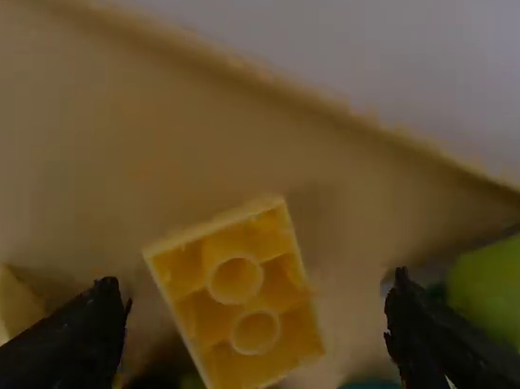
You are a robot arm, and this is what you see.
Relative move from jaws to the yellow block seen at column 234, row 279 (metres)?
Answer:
0.004 metres to the left, 0.008 metres up, 0.001 metres back.
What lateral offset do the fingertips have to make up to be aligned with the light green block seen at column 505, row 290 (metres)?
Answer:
0.066 metres to the right.
